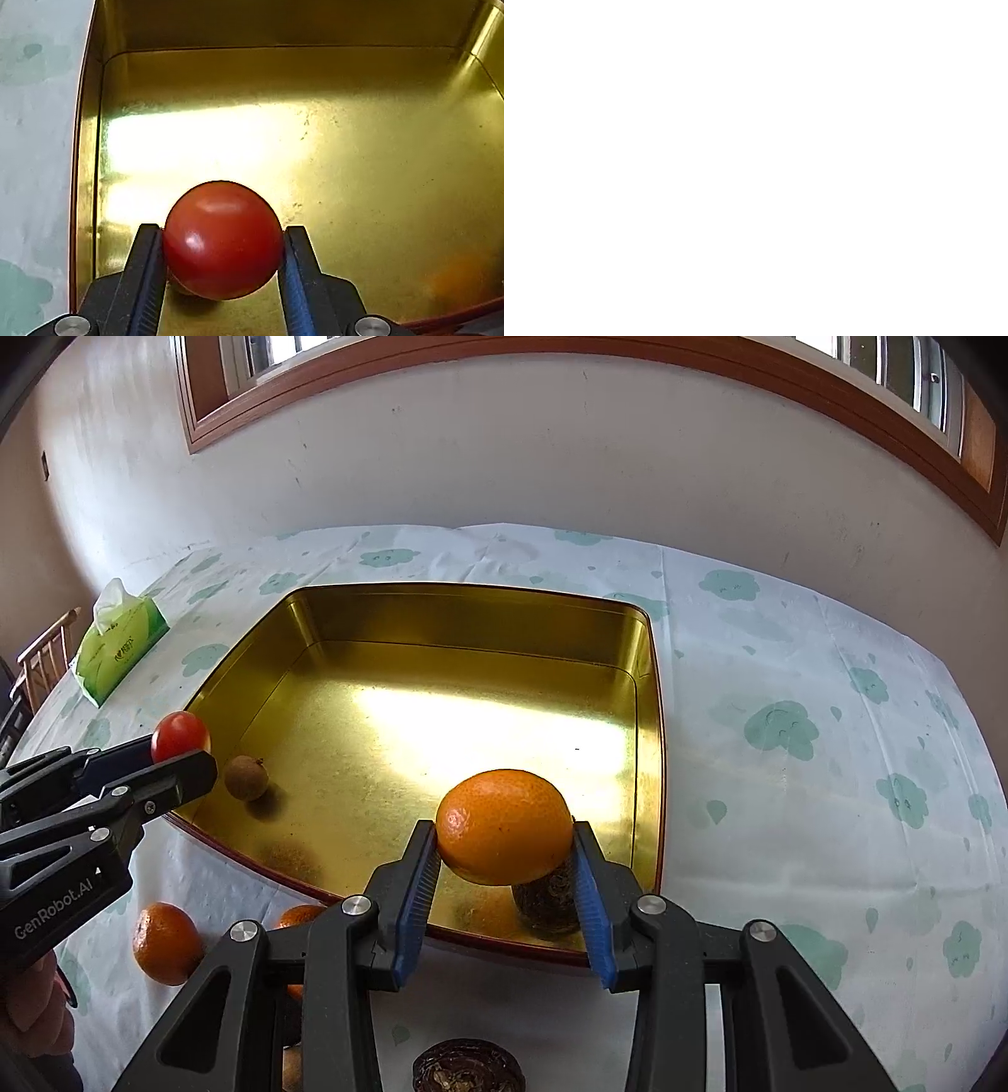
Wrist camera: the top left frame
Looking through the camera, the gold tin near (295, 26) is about 252 mm away.
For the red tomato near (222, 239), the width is 28 mm.
